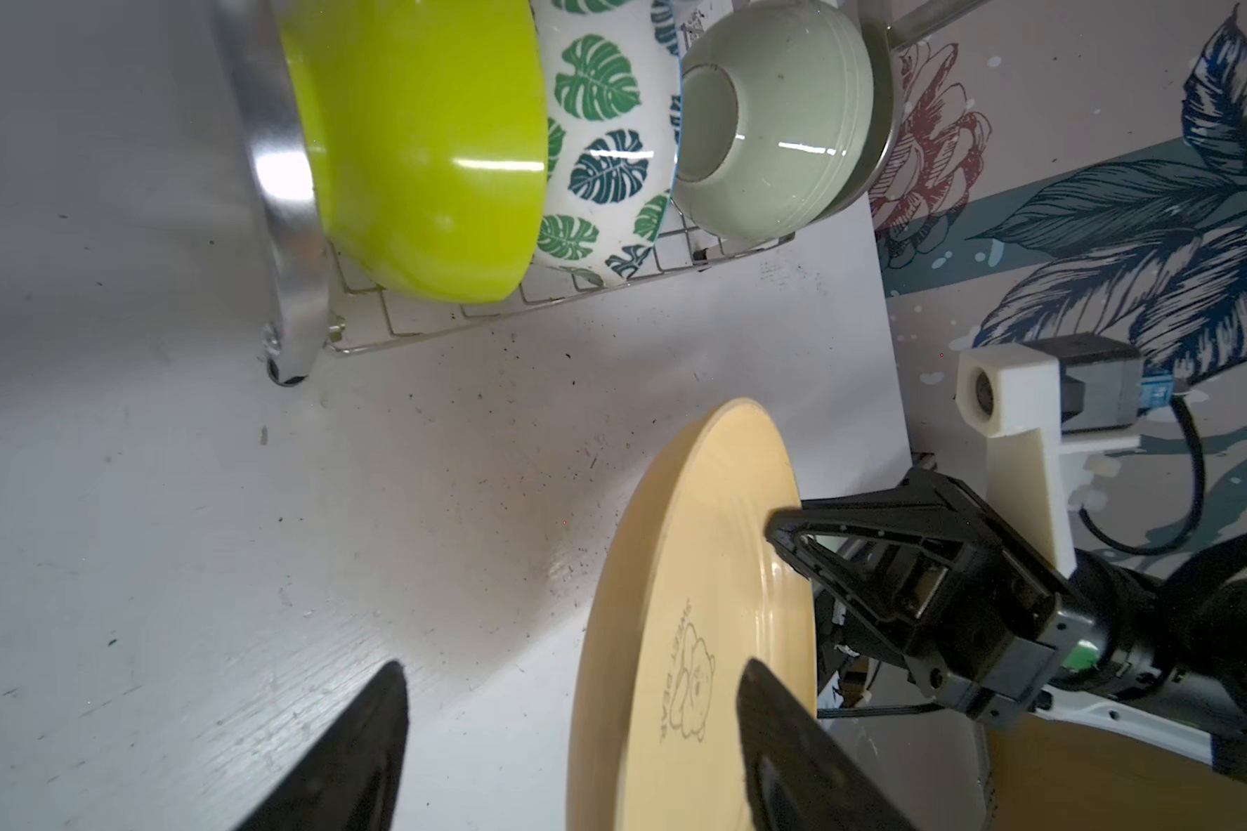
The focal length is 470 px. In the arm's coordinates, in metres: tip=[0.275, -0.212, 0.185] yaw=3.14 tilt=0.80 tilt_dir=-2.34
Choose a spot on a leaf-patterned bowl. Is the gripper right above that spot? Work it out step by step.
Leaf-patterned bowl: pixel (607, 42)
Where the gripper would land: (360, 547)
Gap right in the picture ≈ 0.033 m
Gap up in the picture ≈ 0.160 m
Picture right, in the arm's axes = (cos(yaw), sin(yaw)) = (cos(3.14), sin(3.14)) = (-1.000, 0.002)
Picture up, in the arm's axes = (-sin(yaw), cos(yaw)) = (-0.002, -1.000)
Move = gap right · picture right + gap up · picture up = 0.033 · (-1.000, 0.002) + 0.160 · (-0.002, -1.000) = (-0.033, -0.160) m
Goal = tip + move = (0.275, -0.212) + (-0.033, -0.160) = (0.242, -0.372) m
Length of the move = √((-0.033)² + (-0.160)²) = 0.163 m
Lined up (within 0.02 m)? 0.163 ≥ 0.02, so no
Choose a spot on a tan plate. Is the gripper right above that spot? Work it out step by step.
Tan plate: pixel (701, 601)
Where the gripper would land: (360, 547)
Gap right in the picture ≈ 0.112 m
Gap up in the picture ≈ -0.017 m
Picture right, in the arm's axes = (cos(yaw), sin(yaw)) = (cos(3.14), sin(3.14)) = (-1.000, 0.002)
Picture up, in the arm's axes = (-sin(yaw), cos(yaw)) = (-0.002, -1.000)
Move = gap right · picture right + gap up · picture up = 0.112 · (-1.000, 0.002) + (-0.017) · (-0.002, -1.000) = (-0.112, 0.017) m
Goal = tip + move = (0.275, -0.212) + (-0.112, 0.017) = (0.163, -0.195) m
Length of the move = √((-0.112)² + 0.017²) = 0.113 m
Lined up (within 0.02 m)? 0.113 ≥ 0.02, so no
